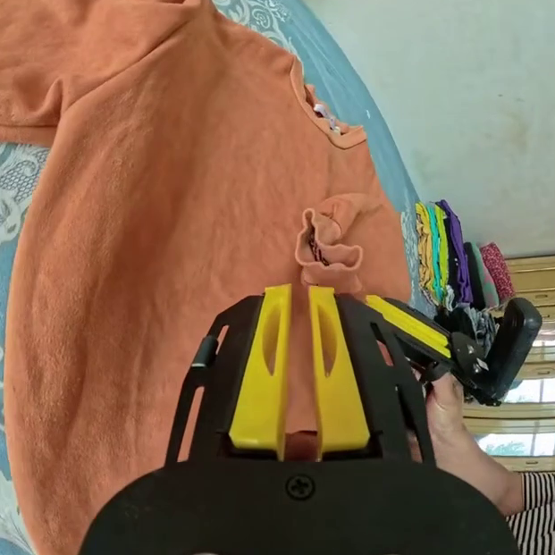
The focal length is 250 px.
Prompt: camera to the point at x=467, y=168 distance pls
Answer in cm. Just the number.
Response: 77.4

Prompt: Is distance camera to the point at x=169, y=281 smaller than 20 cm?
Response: Yes

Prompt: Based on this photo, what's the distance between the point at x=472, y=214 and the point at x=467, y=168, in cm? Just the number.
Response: 35.7

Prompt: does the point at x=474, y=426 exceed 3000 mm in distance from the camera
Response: No

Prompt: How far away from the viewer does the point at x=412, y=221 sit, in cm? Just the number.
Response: 82.8

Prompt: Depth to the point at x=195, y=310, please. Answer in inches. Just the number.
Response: 7.1

